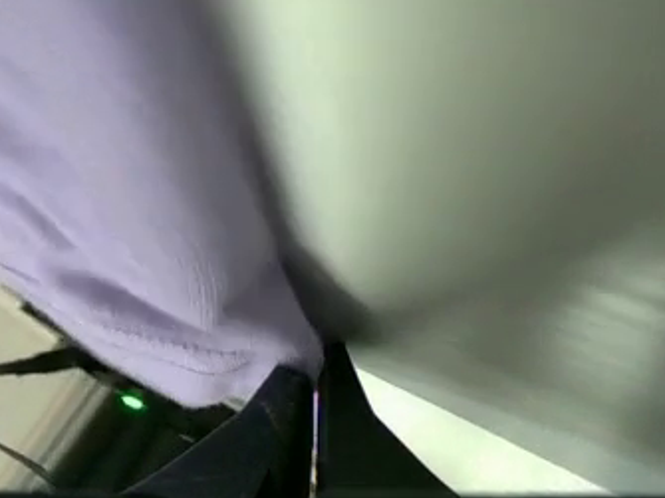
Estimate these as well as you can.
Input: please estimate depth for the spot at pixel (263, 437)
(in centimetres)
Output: roughly 9.6 centimetres
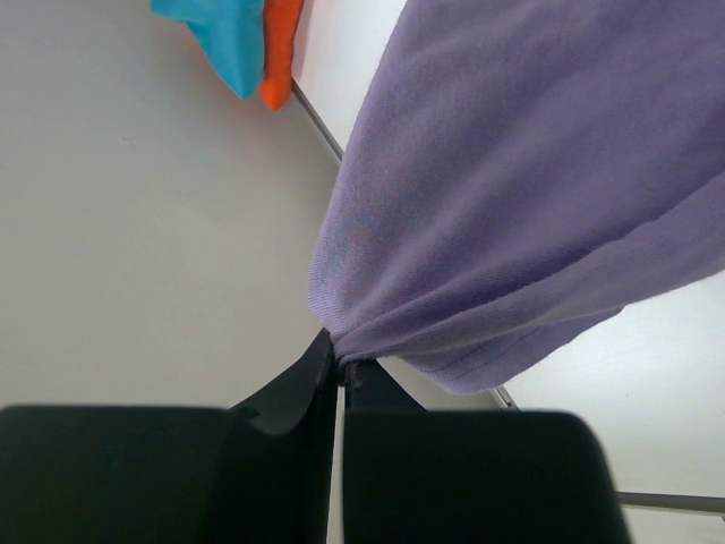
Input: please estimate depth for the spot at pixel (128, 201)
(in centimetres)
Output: roughly 41.5 centimetres
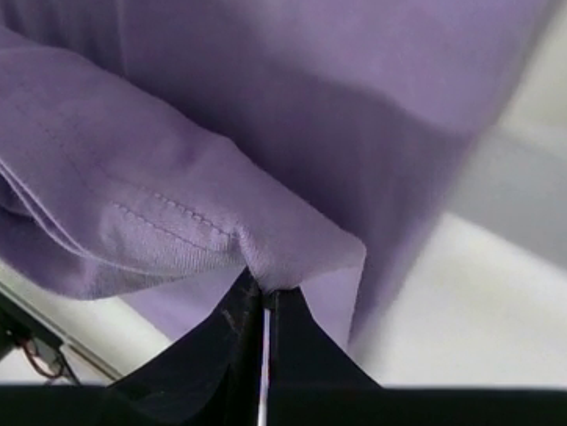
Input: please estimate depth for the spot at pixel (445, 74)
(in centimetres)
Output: roughly 14.4 centimetres
